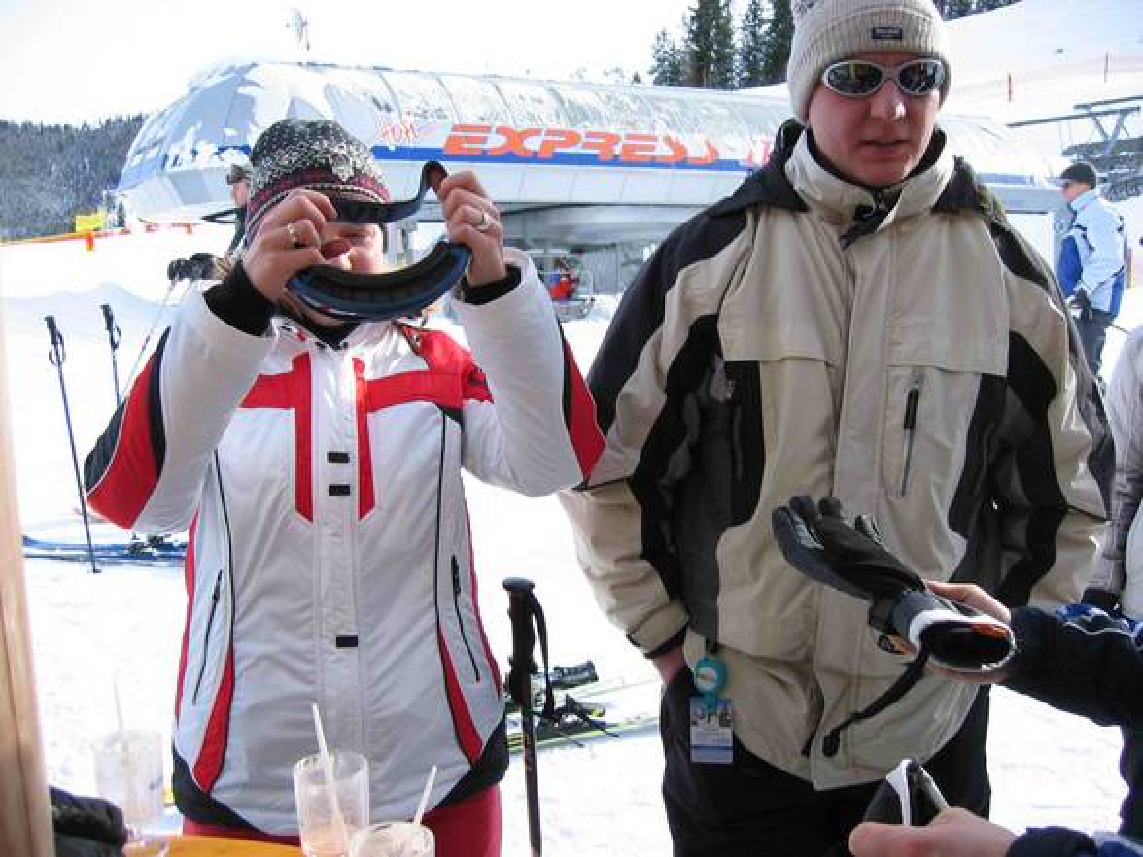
### Need the closer of the drinking straw at column 329, row 778 and the black sunglasses at column 879, row 74 to the camera.
the drinking straw

### Need the closer of the ski pass lanyard and the black ski glove at column 887, row 585 to the camera.
the black ski glove

### With the gripper opened to 2.9 centimetres, will the ski pass lanyard fit between the fingers?
no

